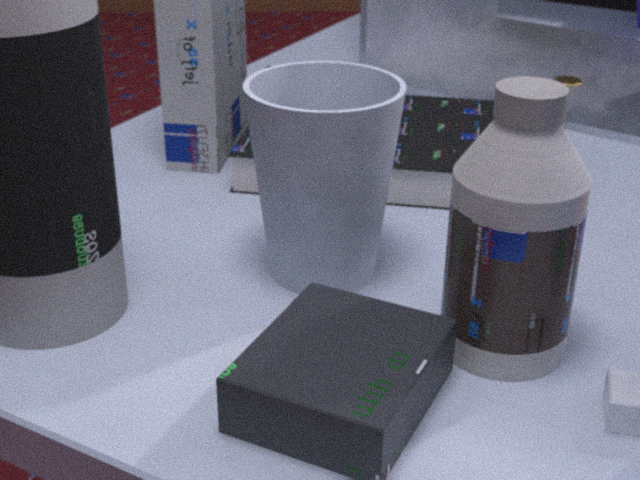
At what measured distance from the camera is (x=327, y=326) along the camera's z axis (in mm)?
399

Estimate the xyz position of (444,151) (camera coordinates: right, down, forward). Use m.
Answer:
(0.081, -0.057, 0.587)

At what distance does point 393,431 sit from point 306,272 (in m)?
0.14

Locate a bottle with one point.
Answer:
(516,236)

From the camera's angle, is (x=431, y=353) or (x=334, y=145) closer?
(x=431, y=353)

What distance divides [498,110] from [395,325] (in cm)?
10.3

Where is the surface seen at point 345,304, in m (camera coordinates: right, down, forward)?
(0.012, 0.029, 0.415)

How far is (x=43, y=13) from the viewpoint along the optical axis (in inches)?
14.38

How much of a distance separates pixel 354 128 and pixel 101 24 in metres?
3.36

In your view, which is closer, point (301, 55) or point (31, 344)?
point (31, 344)

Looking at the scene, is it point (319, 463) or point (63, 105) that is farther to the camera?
point (63, 105)

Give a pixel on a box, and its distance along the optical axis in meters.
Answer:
[338,381], 0.363 meters

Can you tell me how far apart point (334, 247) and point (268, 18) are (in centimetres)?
334.6

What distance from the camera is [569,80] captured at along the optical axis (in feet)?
2.55

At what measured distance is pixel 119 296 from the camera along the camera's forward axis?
45.1 centimetres

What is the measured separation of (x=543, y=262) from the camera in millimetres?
384

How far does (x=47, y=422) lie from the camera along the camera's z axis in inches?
15.13

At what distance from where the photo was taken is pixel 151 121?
705 millimetres

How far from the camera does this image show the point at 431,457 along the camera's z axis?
367mm
